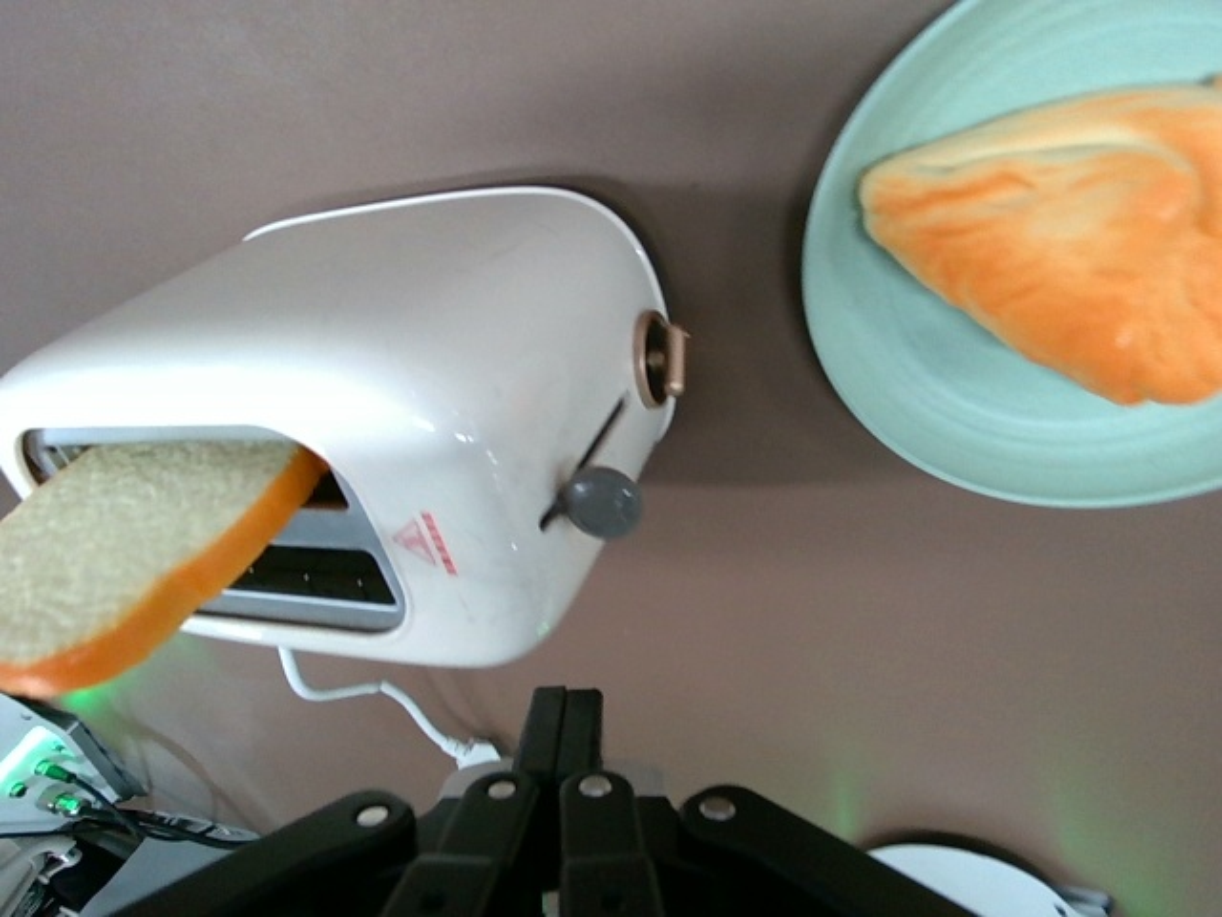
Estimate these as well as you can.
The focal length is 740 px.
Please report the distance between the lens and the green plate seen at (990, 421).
About 30.3 cm.
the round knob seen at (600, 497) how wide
About 2.3 cm.
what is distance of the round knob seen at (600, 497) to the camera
About 21.6 cm.
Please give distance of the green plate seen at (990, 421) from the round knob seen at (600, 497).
About 18.4 cm.
